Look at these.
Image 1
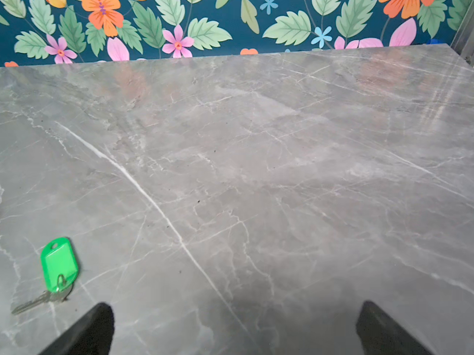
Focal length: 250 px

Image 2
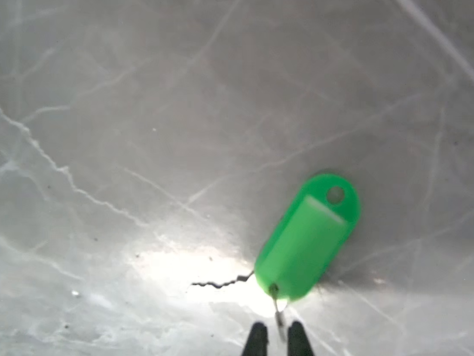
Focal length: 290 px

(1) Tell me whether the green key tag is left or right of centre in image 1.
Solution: Left.
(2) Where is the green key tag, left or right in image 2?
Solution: Right.
